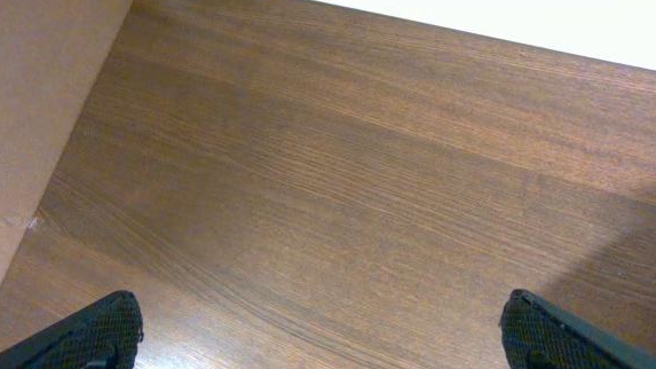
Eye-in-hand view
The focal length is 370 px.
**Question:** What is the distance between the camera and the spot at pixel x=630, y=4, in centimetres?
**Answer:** Estimated at 40.7 centimetres.

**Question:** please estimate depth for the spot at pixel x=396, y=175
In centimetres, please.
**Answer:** The camera is 44.4 centimetres from the spot at pixel x=396, y=175.

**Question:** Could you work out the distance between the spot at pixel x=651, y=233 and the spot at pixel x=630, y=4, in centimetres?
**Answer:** I'd say 25.2 centimetres.

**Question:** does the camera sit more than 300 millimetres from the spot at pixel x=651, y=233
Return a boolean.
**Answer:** true

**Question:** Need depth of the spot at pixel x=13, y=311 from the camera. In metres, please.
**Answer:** Close to 0.515 metres.

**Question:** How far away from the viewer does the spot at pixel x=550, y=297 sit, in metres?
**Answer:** I'd say 0.388 metres.

